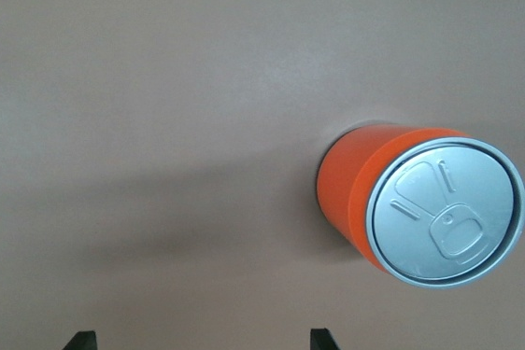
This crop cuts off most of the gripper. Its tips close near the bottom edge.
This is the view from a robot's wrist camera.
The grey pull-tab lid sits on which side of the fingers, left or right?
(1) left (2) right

2

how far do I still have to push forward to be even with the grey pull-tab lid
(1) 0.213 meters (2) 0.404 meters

1

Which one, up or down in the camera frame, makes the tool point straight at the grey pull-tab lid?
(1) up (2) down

1

